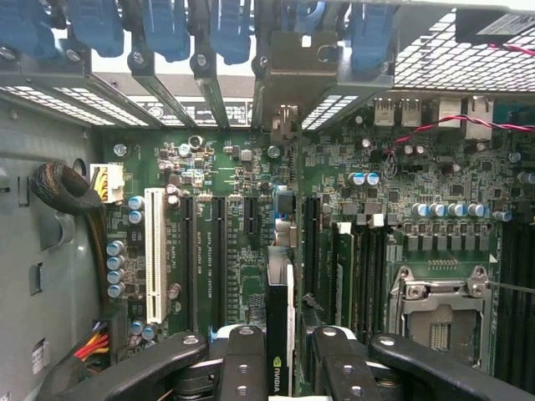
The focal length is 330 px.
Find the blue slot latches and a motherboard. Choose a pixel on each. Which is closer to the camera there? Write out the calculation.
Blue slot latches: at (163, 25), depth ≈ 9.2 cm
Motherboard: at (243, 167), depth ≈ 21.9 cm
Depths: 9.2 < 21.9
Answer: blue slot latches
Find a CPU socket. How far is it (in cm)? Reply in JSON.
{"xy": [439, 313], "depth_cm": 23.1}
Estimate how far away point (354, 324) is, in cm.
22.7
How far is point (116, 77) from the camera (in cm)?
11.3
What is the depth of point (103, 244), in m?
0.21
